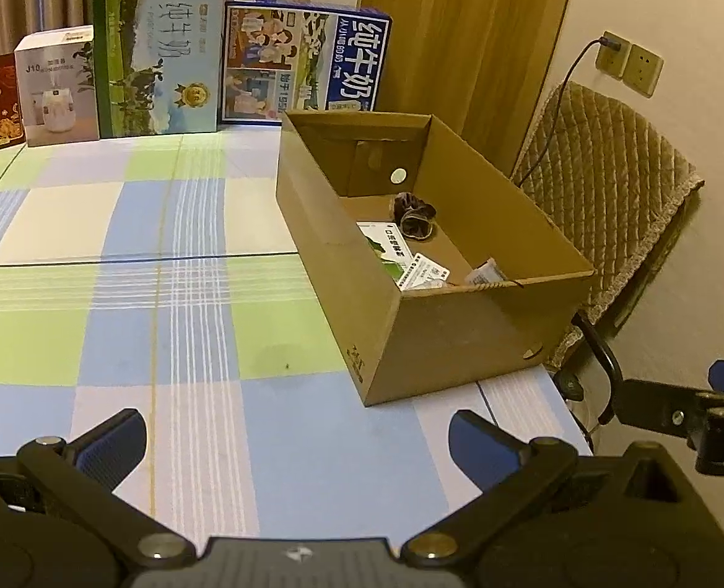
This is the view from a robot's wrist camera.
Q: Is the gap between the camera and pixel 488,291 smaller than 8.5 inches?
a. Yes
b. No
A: b.
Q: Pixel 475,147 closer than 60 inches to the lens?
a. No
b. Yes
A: b.
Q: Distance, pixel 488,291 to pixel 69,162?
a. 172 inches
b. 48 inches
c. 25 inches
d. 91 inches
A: c.
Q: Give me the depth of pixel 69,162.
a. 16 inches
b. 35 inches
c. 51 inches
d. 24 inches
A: d.
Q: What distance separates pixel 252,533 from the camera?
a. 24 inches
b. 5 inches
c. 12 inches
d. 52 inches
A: c.
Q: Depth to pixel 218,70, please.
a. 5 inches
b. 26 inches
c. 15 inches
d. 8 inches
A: b.
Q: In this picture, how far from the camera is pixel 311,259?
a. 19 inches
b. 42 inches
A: a.
